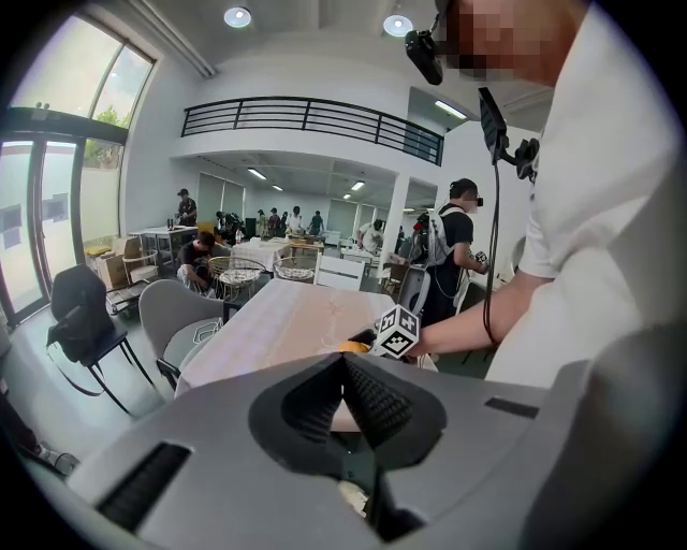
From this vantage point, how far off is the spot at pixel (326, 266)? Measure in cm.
123.4 centimeters.

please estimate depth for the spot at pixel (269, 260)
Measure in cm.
189.7 centimeters.

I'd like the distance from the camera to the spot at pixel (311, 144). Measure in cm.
258.6 centimeters.

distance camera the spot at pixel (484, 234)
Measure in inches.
78.6 inches.

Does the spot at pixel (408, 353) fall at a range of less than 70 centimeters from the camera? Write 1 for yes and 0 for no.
1

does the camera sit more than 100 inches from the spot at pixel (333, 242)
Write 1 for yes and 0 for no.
1

